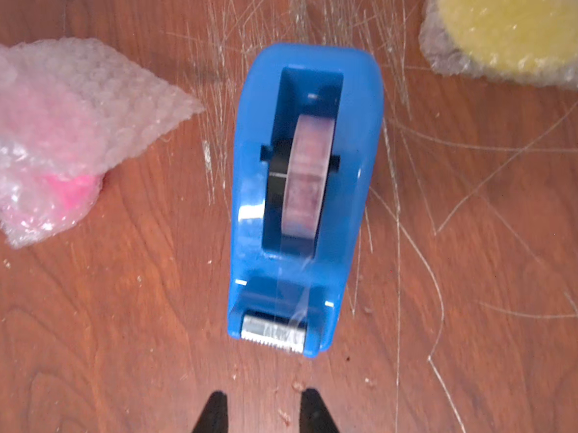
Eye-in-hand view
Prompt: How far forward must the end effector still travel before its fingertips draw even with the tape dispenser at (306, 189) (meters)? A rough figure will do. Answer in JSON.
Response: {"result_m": 0.04}

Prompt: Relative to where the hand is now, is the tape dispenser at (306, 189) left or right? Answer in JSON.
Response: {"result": "right"}

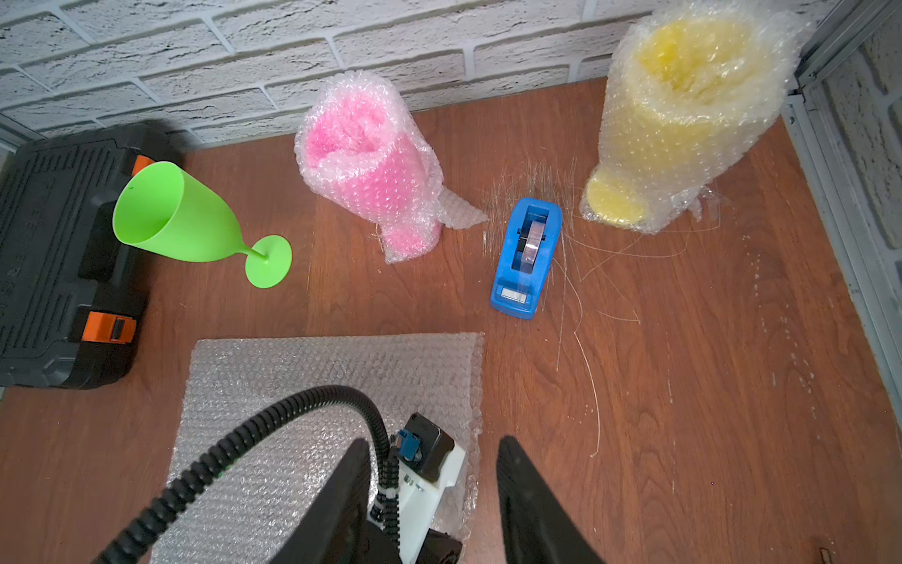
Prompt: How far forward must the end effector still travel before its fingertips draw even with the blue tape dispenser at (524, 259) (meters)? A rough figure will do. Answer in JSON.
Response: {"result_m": 0.25}

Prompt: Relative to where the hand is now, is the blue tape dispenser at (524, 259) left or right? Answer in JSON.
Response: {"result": "right"}

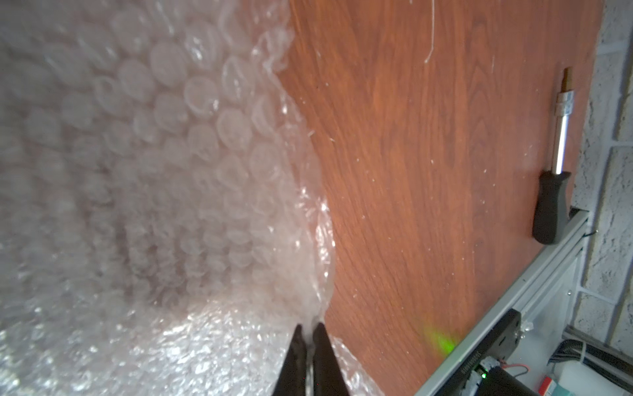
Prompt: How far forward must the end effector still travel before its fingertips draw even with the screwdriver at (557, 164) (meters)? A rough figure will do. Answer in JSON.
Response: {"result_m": 0.18}

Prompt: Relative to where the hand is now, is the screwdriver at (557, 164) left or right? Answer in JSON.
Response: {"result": "right"}

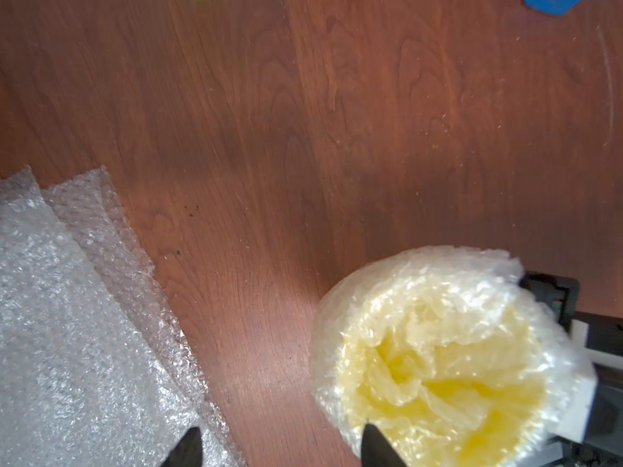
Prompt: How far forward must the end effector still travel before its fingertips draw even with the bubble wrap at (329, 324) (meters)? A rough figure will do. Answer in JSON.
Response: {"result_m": 0.05}

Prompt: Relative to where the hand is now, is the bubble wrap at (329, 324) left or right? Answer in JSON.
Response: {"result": "right"}

